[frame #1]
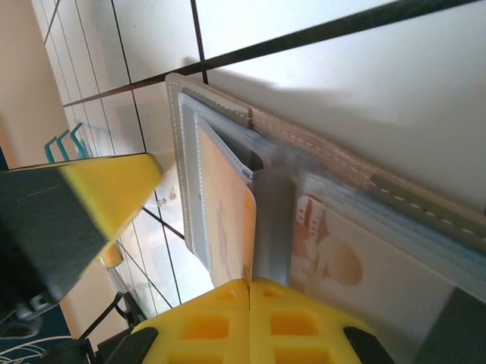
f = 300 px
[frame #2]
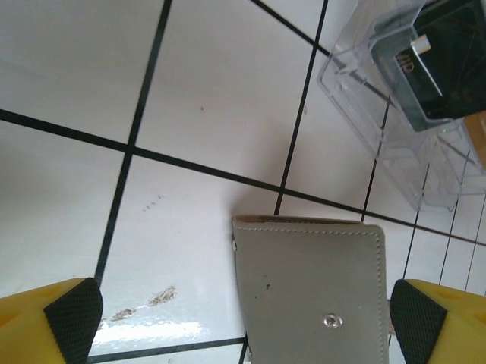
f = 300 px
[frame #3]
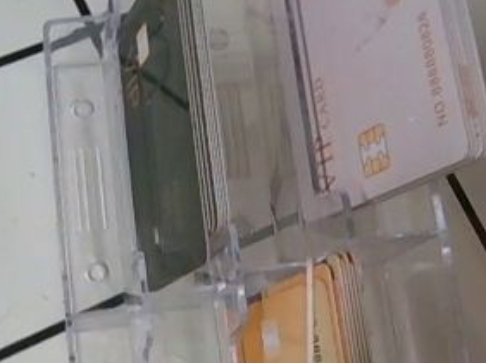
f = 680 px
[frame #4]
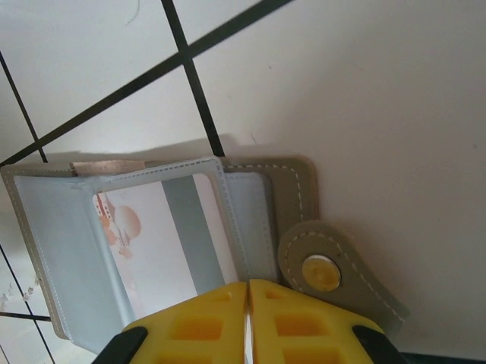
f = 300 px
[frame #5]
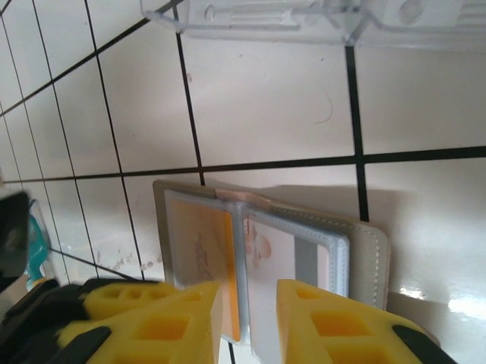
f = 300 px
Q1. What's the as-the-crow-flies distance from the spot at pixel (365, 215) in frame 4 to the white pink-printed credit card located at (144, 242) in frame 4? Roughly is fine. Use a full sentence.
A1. distance from the spot at pixel (365, 215) in frame 4 to the white pink-printed credit card located at (144, 242) in frame 4 is roughly 0.08 m

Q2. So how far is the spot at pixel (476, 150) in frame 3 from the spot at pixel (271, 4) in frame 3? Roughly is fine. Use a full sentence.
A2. A string stretched from the spot at pixel (476, 150) in frame 3 to the spot at pixel (271, 4) in frame 3 would measure 0.08 m.

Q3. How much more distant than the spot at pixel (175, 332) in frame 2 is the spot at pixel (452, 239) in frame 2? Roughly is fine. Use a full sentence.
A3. Subtracting the depth of the spot at pixel (175, 332) in frame 2 from that of the spot at pixel (452, 239) in frame 2 gives 0.21 m.

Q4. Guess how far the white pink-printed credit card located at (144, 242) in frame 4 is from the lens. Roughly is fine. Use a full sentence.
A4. The white pink-printed credit card located at (144, 242) in frame 4 has a depth from the camera of 0.11 m.

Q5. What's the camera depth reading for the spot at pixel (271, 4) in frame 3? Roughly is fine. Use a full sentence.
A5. The spot at pixel (271, 4) in frame 3 sits 0.20 m from the camera.

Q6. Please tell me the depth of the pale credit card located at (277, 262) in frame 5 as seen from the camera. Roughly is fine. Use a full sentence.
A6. The pale credit card located at (277, 262) in frame 5 has a depth from the camera of 0.15 m.

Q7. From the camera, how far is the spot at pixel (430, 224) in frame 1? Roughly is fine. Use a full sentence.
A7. Along the camera's viewing axis, the spot at pixel (430, 224) in frame 1 is 0.06 m out.

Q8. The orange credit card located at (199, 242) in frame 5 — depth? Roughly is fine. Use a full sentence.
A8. In camera coordinates, the orange credit card located at (199, 242) in frame 5 has a depth of 0.19 m.

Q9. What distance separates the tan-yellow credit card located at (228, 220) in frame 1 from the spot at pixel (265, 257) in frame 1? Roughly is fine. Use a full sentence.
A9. The direct distance between the tan-yellow credit card located at (228, 220) in frame 1 and the spot at pixel (265, 257) in frame 1 works out to 0.02 m.

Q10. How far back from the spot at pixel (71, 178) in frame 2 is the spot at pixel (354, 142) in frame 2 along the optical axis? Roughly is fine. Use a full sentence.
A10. Along the optical axis, the spot at pixel (354, 142) in frame 2 is offset behind the spot at pixel (71, 178) in frame 2 by 0.11 m.

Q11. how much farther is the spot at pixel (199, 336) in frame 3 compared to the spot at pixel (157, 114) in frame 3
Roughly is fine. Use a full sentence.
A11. The front-to-back separation from the spot at pixel (157, 114) in frame 3 back to the spot at pixel (199, 336) in frame 3 is 0.03 m.

